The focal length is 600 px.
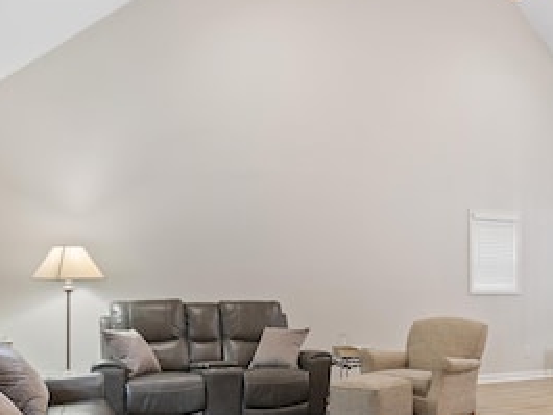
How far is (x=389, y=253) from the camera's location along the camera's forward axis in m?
6.71

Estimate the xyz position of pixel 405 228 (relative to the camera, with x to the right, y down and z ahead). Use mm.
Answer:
(1517, 254, 6841)

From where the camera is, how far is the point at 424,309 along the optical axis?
6.76 metres

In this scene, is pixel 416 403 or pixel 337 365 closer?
pixel 416 403

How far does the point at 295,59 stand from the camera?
6.68 m

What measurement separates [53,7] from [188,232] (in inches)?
85.9

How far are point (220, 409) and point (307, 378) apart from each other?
0.79m

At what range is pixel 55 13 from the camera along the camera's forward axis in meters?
5.25

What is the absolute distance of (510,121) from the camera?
7.53m

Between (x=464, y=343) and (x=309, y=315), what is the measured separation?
191 cm

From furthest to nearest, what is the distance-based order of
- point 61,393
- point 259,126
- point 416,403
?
1. point 259,126
2. point 416,403
3. point 61,393

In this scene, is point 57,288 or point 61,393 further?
point 57,288

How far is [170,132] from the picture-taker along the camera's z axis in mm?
6159

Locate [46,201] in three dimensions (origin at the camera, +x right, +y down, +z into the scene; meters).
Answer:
(-2.03, -0.02, 5.75)

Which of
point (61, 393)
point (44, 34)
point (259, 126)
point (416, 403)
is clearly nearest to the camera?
point (61, 393)

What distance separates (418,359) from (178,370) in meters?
2.06

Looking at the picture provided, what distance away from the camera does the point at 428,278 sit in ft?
22.4

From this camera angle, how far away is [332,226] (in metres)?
6.53

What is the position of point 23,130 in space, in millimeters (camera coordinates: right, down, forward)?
(-2193, -640, 5769)

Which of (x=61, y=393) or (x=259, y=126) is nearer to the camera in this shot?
(x=61, y=393)

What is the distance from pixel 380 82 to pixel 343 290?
2.42 m

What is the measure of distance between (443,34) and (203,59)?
116 inches

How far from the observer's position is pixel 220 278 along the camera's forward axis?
6088 mm
